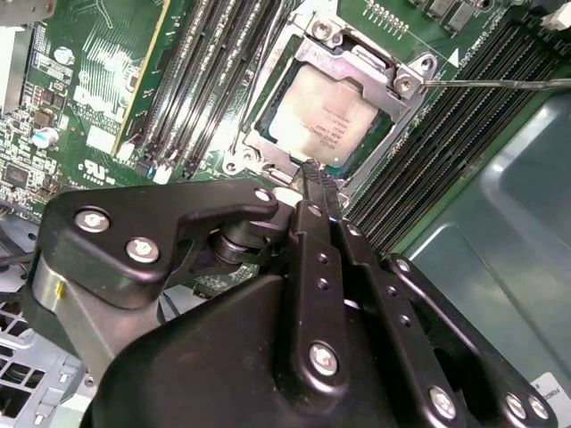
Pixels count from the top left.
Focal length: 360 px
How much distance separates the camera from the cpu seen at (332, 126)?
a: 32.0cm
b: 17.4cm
b: 17.4cm
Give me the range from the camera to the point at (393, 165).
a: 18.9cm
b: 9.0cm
a: 18.9cm
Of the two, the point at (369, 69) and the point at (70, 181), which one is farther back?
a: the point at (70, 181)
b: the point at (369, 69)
a: the point at (70, 181)
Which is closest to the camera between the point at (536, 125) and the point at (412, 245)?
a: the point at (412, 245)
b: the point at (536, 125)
b: the point at (536, 125)
